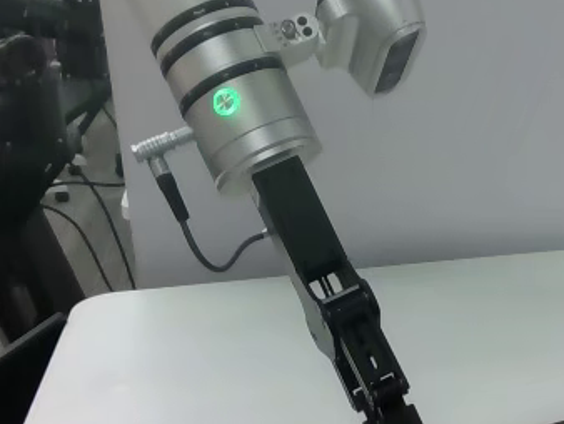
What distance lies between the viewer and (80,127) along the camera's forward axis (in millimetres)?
1839

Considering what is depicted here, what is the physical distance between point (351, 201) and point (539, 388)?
278 mm

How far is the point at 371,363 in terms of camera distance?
460mm

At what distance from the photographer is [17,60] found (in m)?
1.437

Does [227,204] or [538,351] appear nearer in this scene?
[538,351]

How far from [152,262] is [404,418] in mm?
399

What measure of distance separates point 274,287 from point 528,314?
0.192 m

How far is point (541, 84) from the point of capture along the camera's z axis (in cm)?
78.1

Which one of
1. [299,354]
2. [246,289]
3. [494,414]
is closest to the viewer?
[494,414]

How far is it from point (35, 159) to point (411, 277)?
35.32 inches

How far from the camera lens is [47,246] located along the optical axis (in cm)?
178.7

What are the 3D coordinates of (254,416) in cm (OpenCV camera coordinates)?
(-1.6, 11.6, 57.5)

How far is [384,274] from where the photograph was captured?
770 millimetres

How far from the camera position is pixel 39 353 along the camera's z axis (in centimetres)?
70.8

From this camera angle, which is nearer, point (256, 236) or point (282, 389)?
point (282, 389)

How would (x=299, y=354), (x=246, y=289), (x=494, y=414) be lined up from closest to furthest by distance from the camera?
(x=494, y=414) → (x=299, y=354) → (x=246, y=289)

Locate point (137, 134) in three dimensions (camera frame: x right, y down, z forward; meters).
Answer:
(-0.110, -0.060, 0.792)

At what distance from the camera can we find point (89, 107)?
1864mm

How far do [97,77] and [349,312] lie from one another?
1500mm

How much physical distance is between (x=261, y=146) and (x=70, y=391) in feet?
0.801

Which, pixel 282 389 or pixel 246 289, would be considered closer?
pixel 282 389

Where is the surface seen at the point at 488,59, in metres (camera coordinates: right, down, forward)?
(0.159, -0.118, 0.774)

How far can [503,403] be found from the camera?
22.22 inches
